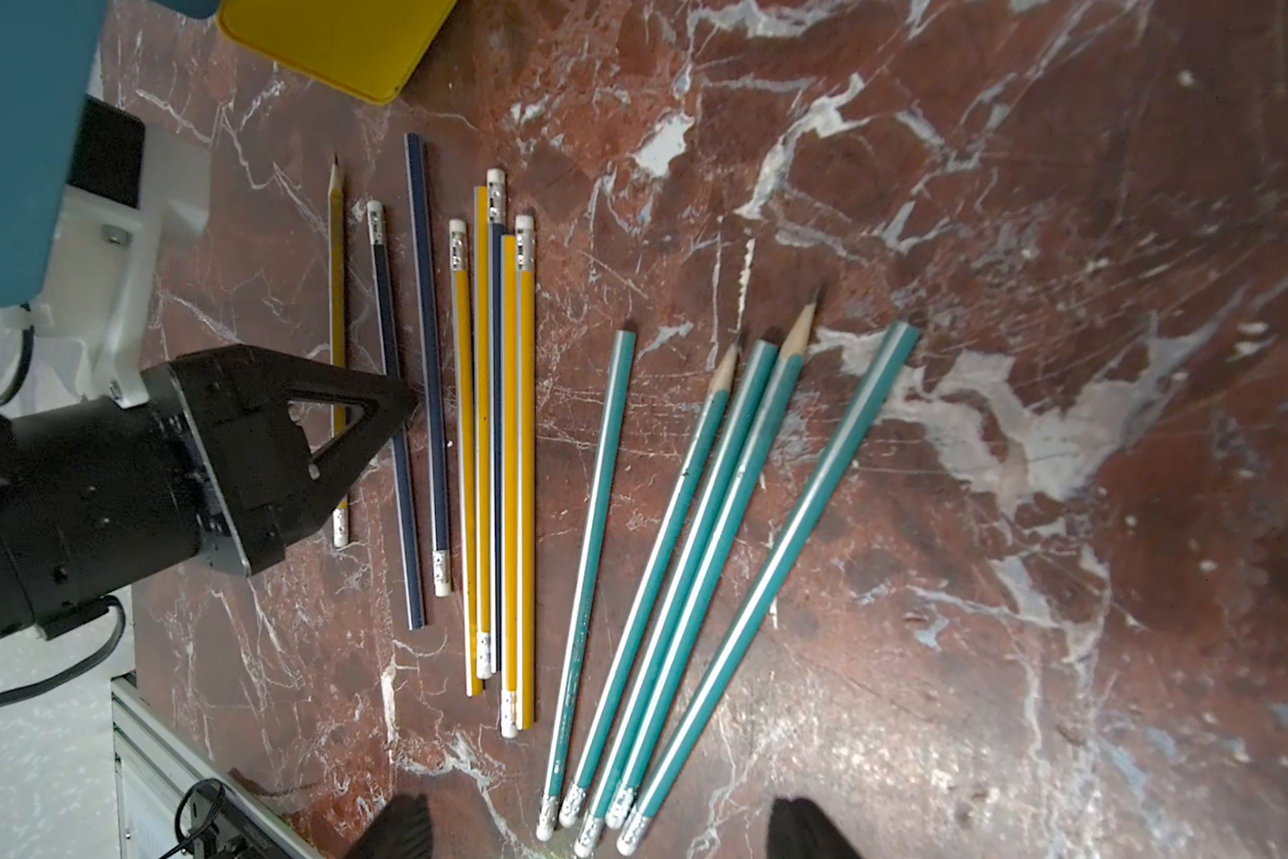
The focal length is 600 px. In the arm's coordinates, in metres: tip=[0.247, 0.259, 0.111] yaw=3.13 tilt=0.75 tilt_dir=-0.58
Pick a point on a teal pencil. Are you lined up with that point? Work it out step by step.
Teal pencil: at (899, 341)
Where the gripper would land if it went straight down: (818, 635)
Gap right in the image ≈ 0.019 m
Gap up in the image ≈ 0.078 m
Image right, in the arm's axes = (cos(yaw), sin(yaw)) = (cos(3.13), sin(3.13)) = (-1.000, 0.012)
Image up, in the arm's axes = (-sin(yaw), cos(yaw)) = (-0.012, -1.000)
Move = gap right * image right + gap up * image up = 0.019 * (-1.000, 0.012) + 0.078 * (-0.012, -1.000) = (-0.020, -0.078) m
Target = tip + move = (0.247, 0.259) + (-0.020, -0.078) = (0.227, 0.181) m
Length of the move = sqrt((-0.020)^2 + (-0.078)^2) = 0.081 m
Lined up (within 0.02 m)? 0.081 >= 0.02, so no
